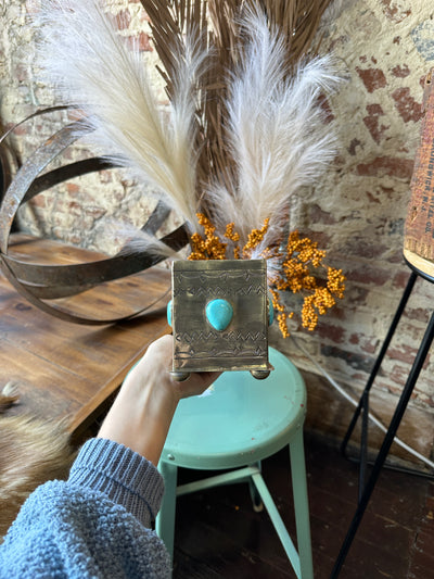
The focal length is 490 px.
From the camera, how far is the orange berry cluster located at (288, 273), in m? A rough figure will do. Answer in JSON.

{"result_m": 0.87}

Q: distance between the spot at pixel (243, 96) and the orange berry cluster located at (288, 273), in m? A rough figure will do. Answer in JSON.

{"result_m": 0.31}

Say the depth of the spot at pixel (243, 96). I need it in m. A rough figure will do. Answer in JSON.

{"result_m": 0.82}

